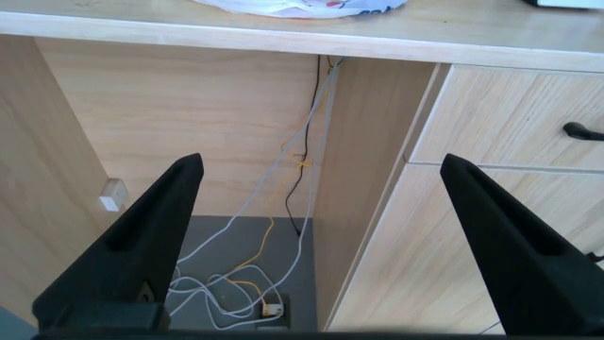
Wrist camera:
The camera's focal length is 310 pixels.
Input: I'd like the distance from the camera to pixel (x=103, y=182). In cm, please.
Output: approximately 106 cm
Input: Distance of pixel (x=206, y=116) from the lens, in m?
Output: approximately 0.92 m
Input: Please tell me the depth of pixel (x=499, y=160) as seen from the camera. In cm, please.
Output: approximately 37 cm
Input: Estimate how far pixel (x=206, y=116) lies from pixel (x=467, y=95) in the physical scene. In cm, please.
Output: approximately 77 cm
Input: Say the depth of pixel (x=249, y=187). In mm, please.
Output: approximately 1141 mm
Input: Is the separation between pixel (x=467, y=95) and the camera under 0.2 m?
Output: no
